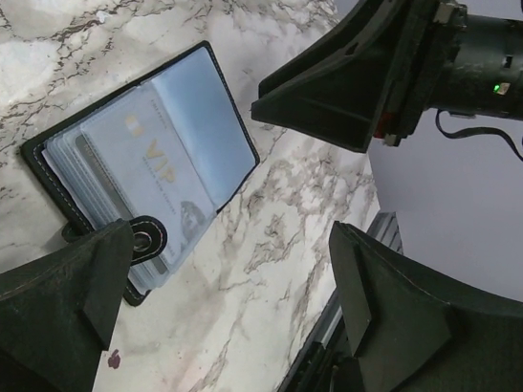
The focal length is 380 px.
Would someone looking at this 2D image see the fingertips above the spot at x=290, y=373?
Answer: Yes.
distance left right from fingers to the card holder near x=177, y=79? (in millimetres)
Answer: 38 mm to the left or so.
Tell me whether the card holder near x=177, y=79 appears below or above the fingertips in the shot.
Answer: In the shot, the card holder near x=177, y=79 is above the fingertips.
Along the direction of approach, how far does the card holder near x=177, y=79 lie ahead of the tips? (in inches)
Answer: The card holder near x=177, y=79: 4.8 in.
